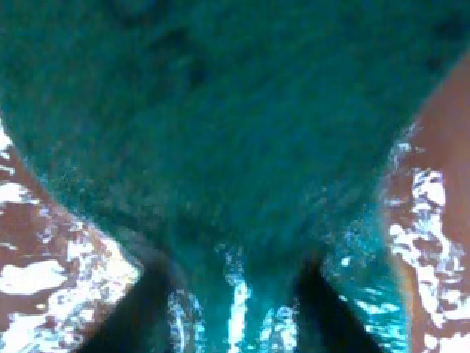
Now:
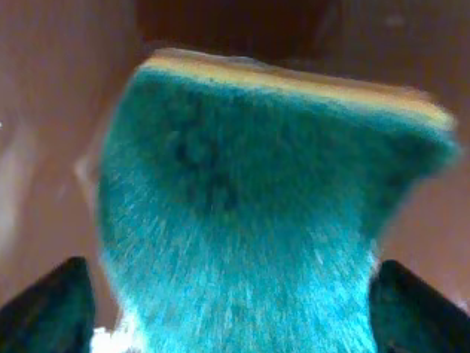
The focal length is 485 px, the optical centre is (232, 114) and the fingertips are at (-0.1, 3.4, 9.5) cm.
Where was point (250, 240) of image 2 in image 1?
[236, 138]
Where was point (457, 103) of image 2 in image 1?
out of view
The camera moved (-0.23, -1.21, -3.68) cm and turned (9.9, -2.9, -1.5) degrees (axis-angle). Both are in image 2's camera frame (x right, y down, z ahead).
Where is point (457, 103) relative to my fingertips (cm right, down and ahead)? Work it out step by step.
Match in image 1: out of view, so can't triangulate
Estimated depth ≈ 11.2 cm
Right of the camera = (x − centre x) × depth / focal length = (457 − 232) × 11.2 / 485 = 5.2 cm
Down from the camera = (y − centre y) × depth / focal length = (103 − 114) × 11.2 / 485 = -0.3 cm
Offset = (right, down, depth) − fingertips = (5.2, -0.3, 11.2) − (-0.1, 3.4, 9.5) = (5.3, -3.7, 1.7) cm
Would closing now pinch that exact spot? no
